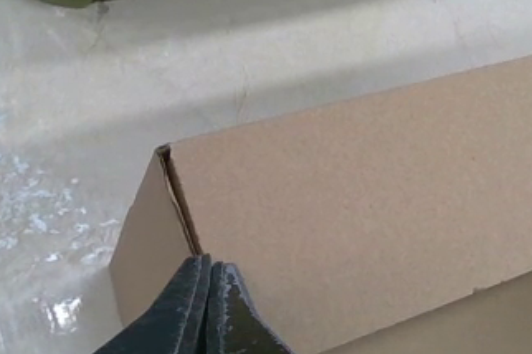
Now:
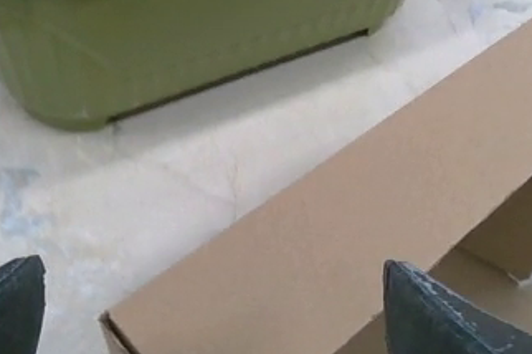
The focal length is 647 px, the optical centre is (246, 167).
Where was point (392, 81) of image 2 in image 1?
[438, 17]
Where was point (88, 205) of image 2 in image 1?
[55, 108]
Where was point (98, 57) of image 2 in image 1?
out of view
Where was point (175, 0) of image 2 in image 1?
out of view
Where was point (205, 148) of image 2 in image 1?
[211, 58]
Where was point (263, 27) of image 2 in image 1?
out of view
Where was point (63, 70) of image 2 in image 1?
out of view
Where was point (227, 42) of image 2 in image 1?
out of view
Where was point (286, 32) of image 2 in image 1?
out of view
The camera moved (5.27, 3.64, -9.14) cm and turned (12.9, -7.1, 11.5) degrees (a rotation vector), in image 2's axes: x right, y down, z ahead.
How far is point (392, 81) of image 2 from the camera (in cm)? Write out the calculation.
Same point in image 1: (438, 17)
Lens distortion: small
Without the rotation = (438, 17) rotated by (-12.9, 7.1, -11.5) degrees = (501, 118)
Shift in x = 501 − 392 = 109 px
Pixels from centre = 501 − 246 = 255 px
Depth = (focal length × move right − pixels from centre × move ahead) ÷ shift = (647 × 5.27 − 255 × (-9.14)) ÷ 109 = (3409.69 − (-2330.7)) ÷ 109 = 5740.39 ÷ 109 = 52.7 cm
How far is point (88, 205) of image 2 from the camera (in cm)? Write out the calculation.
Same point in image 1: (55, 108)
Lens distortion: small
Without the rotation = (55, 108) rotated by (-12.9, 7.1, -11.5) degrees = (145, 284)
Shift in y = 284 − 205 = 79 px
Pixels from centre = 284 − 167 = 117 px
Depth = (focal length × move down − pixels from centre × move ahead) ÷ shift = (647 × 3.64 − 117 × (-9.14)) ÷ 79 = (2355.08 − (-1069.38)) ÷ 79 = 3424.46 ÷ 79 = 43.3 cm
